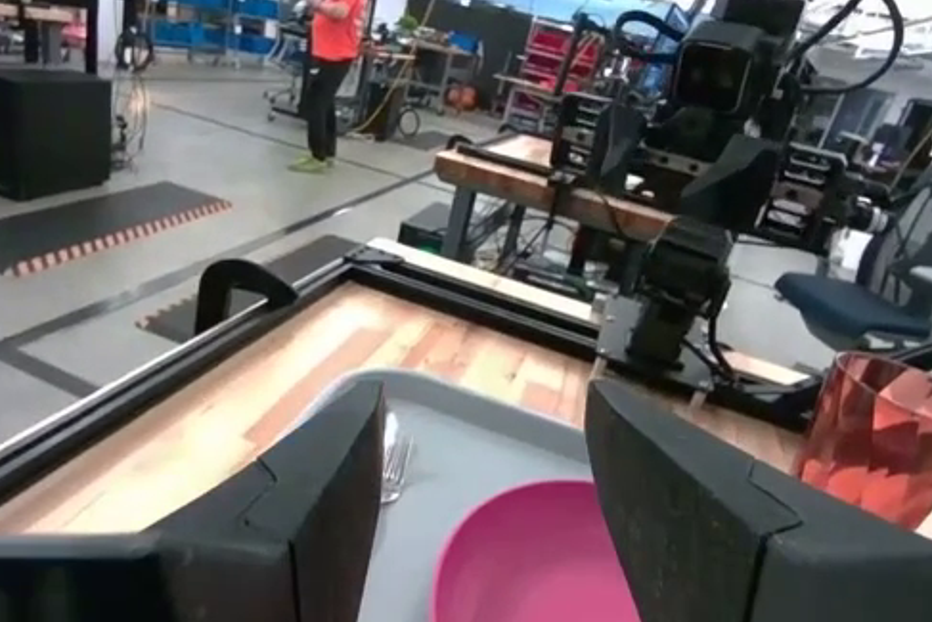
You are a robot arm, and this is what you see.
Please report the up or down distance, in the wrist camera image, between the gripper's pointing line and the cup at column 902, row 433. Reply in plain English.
To line the gripper up with the cup at column 902, row 433 in its own frame, it must move 135 millimeters down.
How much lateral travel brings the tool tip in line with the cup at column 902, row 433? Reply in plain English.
The left/right gap between the gripper fingers and the cup at column 902, row 433 measures 257 millimeters to the right.
